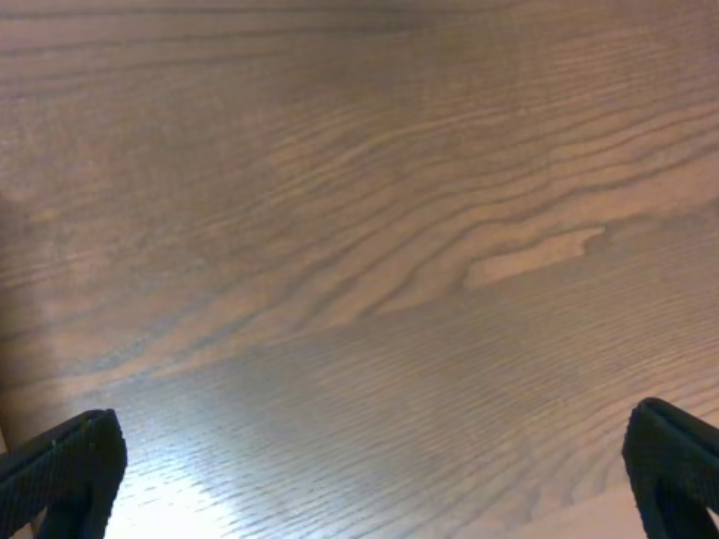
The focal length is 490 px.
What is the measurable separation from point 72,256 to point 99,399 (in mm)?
91

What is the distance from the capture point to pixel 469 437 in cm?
35.1

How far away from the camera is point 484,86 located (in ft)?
1.178

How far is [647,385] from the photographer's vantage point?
0.379 meters

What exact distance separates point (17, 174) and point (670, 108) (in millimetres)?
478

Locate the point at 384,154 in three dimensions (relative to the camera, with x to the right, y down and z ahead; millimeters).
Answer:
(18, -81, 344)

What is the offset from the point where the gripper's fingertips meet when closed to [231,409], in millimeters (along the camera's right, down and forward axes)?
(-84, 58, 226)

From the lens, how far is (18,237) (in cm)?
30.0

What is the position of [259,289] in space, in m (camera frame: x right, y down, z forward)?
(-0.066, 0.013, 0.326)

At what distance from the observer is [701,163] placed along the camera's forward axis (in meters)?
0.393

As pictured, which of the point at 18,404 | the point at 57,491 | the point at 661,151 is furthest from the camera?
the point at 661,151

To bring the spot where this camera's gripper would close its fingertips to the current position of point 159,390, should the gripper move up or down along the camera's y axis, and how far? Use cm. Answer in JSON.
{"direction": "down", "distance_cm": 4.3}

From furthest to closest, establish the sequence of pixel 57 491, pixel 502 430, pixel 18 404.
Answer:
pixel 502 430 > pixel 18 404 > pixel 57 491

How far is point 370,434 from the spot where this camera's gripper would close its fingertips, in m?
0.256

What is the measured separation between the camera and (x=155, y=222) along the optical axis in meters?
0.315

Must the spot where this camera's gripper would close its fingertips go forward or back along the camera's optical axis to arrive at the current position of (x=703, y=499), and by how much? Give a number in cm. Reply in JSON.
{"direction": "back", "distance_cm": 2.5}

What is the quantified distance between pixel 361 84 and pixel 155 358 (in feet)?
0.761

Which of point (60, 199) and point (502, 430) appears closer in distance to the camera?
point (60, 199)

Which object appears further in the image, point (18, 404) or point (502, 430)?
point (502, 430)

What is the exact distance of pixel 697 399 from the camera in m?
0.387

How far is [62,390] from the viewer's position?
0.302 m

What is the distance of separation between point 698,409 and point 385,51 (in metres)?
0.373

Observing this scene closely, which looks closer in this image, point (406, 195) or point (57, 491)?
point (57, 491)

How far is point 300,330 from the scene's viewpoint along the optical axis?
13.00 inches

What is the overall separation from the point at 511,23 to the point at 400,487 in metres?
0.351

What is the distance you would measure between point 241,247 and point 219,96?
0.102 metres

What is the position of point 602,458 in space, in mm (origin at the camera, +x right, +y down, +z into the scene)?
(187, 145, 369)
